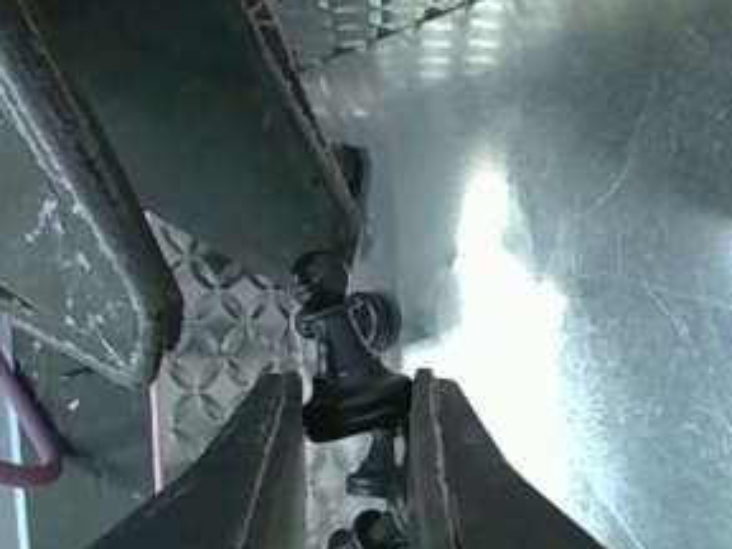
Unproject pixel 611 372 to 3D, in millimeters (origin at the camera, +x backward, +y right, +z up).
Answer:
(-232, 52, -21)

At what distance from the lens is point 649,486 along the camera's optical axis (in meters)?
0.224

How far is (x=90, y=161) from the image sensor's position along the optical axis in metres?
0.121

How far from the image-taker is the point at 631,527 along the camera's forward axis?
22.7 centimetres

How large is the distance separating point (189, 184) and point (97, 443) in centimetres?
24.4

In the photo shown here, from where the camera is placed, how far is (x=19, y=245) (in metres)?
0.129

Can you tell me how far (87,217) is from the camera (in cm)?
12.1

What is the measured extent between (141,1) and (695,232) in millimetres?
121

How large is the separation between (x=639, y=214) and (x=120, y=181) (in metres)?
0.134

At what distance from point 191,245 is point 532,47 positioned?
103 mm

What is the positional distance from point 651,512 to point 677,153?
0.240 feet

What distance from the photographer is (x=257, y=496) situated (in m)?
0.097

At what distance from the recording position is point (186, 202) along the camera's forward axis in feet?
0.524

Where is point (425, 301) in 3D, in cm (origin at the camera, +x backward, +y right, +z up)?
(-27.1, 1.5, -0.7)

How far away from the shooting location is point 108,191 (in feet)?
0.398

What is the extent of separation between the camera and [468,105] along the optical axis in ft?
0.860

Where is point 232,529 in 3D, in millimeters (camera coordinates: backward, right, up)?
(-90, -11, -21)

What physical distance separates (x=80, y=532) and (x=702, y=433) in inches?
9.78

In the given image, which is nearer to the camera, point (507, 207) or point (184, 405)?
point (507, 207)
